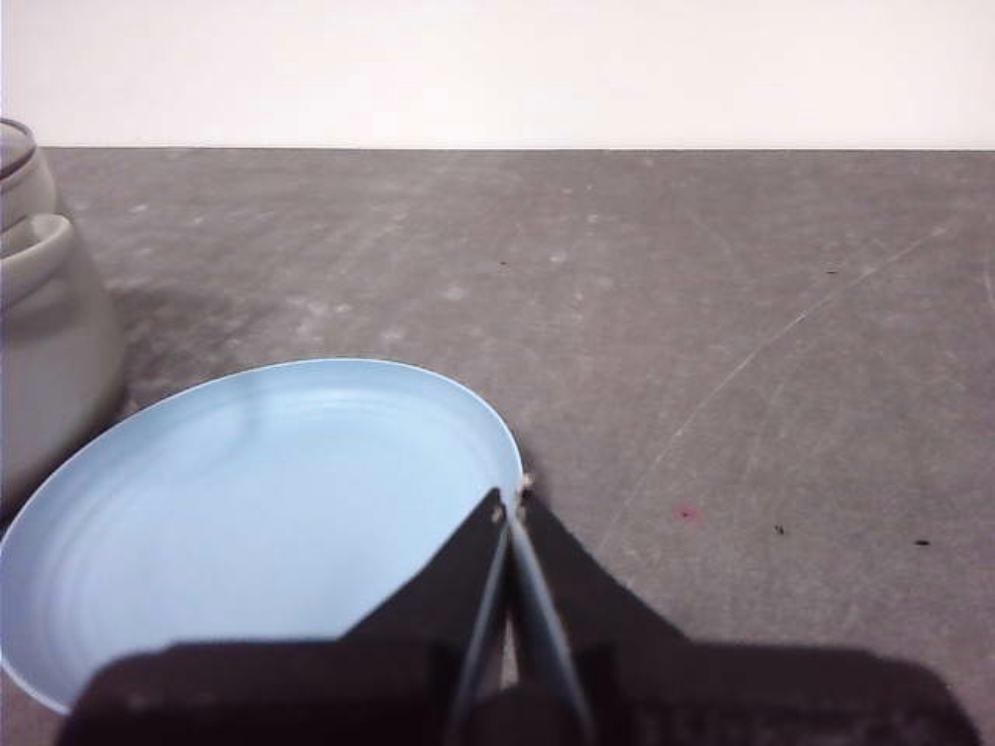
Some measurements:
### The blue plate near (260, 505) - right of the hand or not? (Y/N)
N

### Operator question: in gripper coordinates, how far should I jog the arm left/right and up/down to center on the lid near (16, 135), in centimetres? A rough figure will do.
23 cm left, then 6 cm up

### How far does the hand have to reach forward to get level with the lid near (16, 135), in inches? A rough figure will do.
9 in

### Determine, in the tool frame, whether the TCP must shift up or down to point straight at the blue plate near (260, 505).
down

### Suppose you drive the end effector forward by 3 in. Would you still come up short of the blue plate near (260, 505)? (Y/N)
Y

